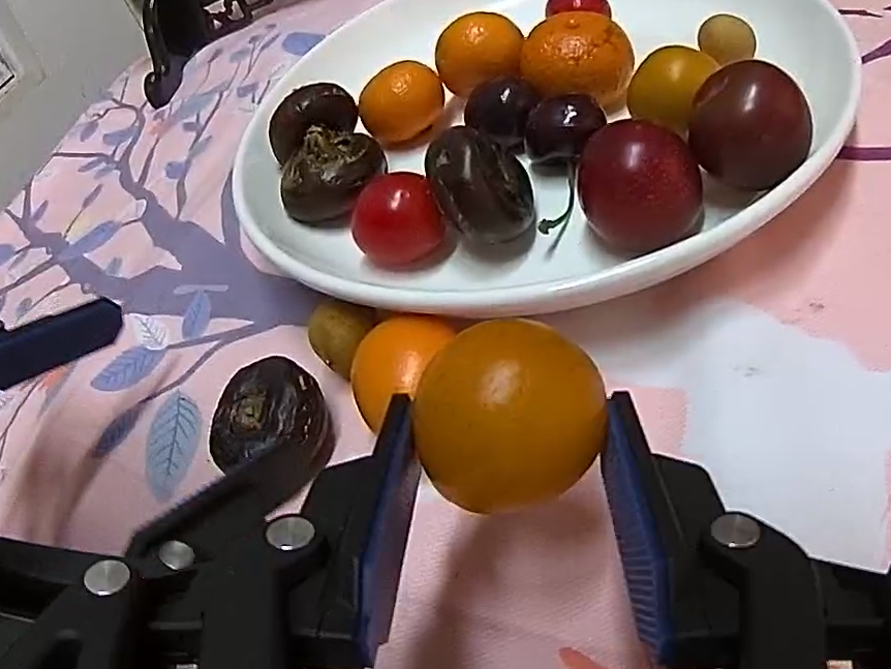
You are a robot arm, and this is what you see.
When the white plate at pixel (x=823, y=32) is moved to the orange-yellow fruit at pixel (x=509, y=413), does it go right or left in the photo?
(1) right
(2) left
(2)
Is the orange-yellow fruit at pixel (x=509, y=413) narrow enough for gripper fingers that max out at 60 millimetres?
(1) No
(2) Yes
(2)
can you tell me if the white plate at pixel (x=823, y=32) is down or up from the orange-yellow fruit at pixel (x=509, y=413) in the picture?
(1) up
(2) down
(1)
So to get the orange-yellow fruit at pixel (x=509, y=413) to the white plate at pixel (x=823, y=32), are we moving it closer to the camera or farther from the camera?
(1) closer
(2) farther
(2)
